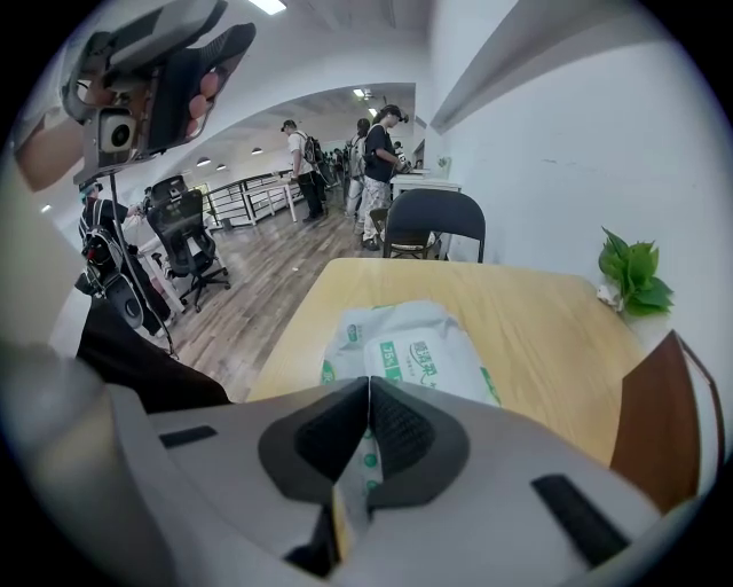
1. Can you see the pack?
Yes.
